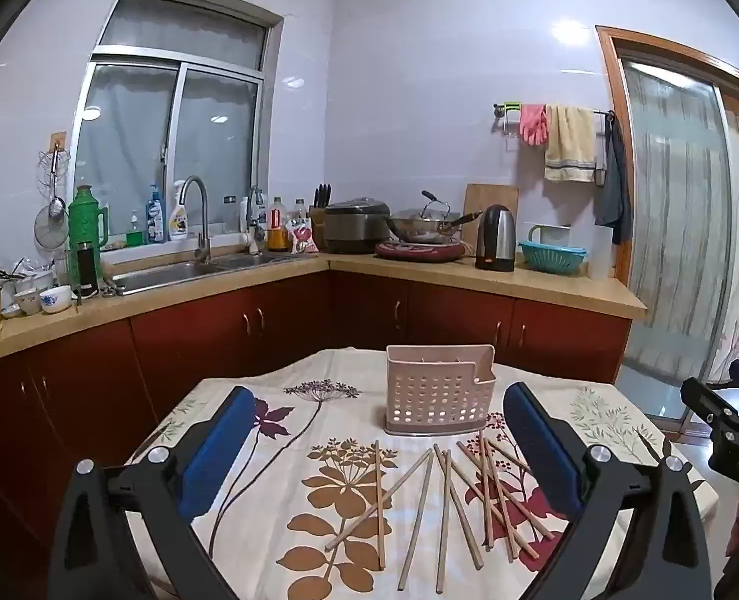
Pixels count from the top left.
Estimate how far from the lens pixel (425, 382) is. About 46.3 cm
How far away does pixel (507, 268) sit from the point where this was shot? About 99.8 cm
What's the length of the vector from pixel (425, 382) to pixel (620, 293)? About 78.0 cm
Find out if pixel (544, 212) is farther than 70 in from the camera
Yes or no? No
